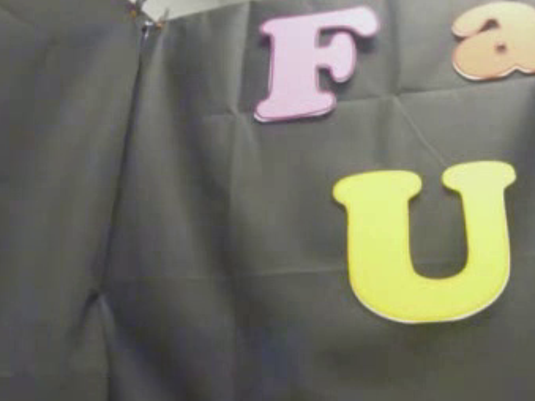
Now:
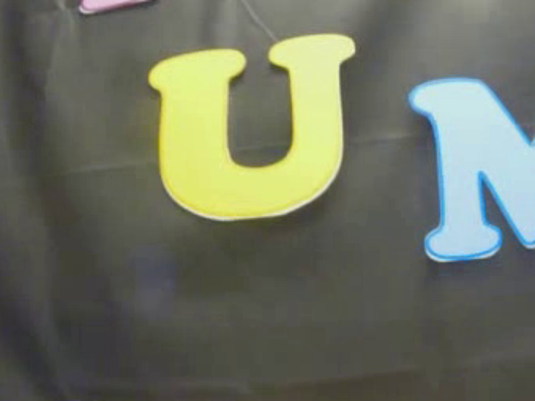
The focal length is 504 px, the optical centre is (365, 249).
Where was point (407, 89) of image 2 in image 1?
out of view
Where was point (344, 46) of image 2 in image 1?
[506, 173]
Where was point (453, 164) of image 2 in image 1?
out of view
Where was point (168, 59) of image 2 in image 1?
[349, 175]
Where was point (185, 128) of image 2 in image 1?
[371, 241]
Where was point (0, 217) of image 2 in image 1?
[185, 304]
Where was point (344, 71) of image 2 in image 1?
[507, 196]
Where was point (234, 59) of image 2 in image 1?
[411, 180]
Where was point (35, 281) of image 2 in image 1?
[221, 365]
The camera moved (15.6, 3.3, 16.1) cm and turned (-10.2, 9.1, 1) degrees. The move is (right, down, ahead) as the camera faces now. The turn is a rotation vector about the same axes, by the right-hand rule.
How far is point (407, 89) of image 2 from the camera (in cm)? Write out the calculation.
In image 1: out of view, so can't triangulate
Depth by eye ≈ 79.4 cm
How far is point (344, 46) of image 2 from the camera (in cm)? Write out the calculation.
In image 1: (506, 173)
Lens distortion: too large to triangulate
Depth by eye ≈ 79.0 cm
